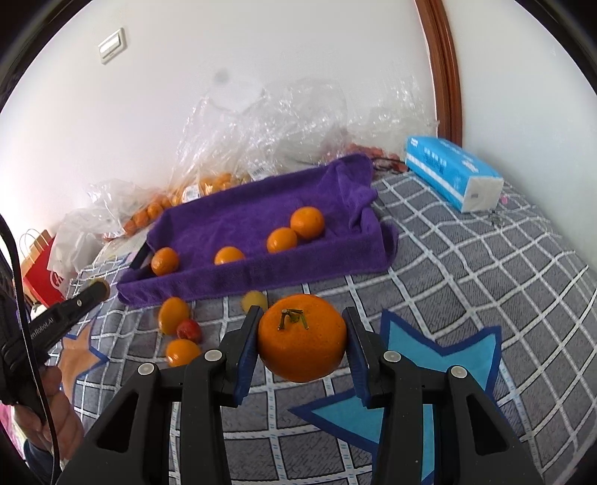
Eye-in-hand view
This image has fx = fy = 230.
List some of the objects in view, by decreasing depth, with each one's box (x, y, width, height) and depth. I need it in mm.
1. clear plastic bag: [168, 75, 269, 131], 413 mm
2. purple towel-covered tray: [118, 155, 280, 152], 313 mm
3. blue tissue pack: [406, 137, 98, 76], 216 mm
4. small red fruit: [176, 319, 26, 24], 182 mm

